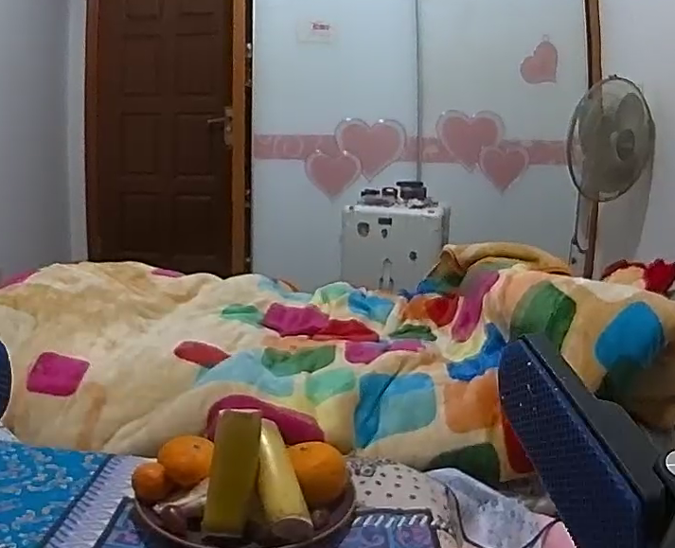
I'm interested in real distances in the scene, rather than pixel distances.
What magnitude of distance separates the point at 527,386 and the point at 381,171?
7.463 feet

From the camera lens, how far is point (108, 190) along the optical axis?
2.930m

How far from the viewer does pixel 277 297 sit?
4.358 ft

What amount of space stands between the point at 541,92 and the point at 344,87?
0.842 m

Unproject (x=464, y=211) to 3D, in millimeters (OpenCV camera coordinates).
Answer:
(524, -244, 2367)

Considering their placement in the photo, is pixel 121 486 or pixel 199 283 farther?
pixel 199 283

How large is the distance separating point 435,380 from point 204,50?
243.2 centimetres

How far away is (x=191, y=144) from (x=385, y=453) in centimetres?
242.9

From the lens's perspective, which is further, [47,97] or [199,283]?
[47,97]

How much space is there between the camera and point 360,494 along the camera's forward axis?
53.1 cm

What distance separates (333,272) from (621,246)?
1.185 m

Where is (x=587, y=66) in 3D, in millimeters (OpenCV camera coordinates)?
(1106, -837, 2252)

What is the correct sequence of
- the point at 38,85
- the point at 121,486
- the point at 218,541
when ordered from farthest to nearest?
1. the point at 38,85
2. the point at 121,486
3. the point at 218,541

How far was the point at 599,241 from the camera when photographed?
87.26 inches

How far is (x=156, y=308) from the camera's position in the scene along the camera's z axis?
3.756ft

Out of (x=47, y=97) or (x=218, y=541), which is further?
(x=47, y=97)

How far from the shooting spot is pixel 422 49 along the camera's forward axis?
2.234 meters

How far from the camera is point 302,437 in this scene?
742 mm

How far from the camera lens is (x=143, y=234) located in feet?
9.765

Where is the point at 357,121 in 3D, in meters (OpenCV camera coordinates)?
(0.086, -0.608, 2.305)

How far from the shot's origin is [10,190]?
2266mm

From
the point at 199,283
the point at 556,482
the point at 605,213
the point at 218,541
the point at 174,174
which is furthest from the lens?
the point at 174,174

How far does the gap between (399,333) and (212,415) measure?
22.77 inches
